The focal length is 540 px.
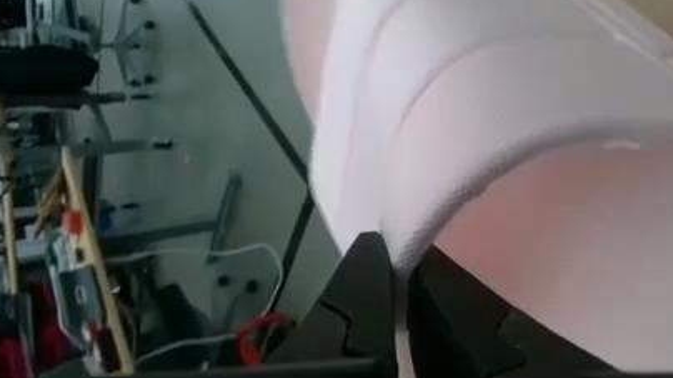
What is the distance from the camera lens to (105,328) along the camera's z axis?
6.483ft

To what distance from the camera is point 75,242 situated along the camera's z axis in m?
2.245

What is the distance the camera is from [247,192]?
2673mm

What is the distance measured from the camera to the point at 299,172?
88.36 inches

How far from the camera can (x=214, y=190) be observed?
3.003m

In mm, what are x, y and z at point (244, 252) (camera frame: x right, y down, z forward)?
(-470, 318, 2777)

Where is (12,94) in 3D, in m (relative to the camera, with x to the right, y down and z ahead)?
(-2.017, -0.594, 3.357)

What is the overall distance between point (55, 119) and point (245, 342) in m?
2.646

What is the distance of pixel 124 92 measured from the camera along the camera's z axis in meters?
3.954

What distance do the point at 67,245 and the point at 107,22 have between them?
7.758 feet

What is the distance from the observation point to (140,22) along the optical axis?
11.853 feet

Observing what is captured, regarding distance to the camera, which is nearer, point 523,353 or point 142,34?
point 523,353

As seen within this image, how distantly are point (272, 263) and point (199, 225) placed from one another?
68.3cm

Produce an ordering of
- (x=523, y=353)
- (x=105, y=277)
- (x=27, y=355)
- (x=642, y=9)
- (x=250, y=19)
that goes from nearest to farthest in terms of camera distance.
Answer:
(x=523, y=353)
(x=642, y=9)
(x=105, y=277)
(x=250, y=19)
(x=27, y=355)

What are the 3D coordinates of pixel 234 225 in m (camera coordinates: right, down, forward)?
(-0.535, 0.187, 2.849)

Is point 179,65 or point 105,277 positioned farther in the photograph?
point 179,65

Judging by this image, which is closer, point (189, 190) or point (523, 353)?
point (523, 353)

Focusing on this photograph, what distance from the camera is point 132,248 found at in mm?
2936

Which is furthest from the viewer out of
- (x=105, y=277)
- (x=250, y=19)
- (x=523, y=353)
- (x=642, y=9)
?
(x=250, y=19)

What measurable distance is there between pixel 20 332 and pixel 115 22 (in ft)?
7.624

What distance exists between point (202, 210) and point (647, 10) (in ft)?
9.989

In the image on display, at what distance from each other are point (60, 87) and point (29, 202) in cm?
74.5

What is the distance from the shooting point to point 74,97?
11.493ft
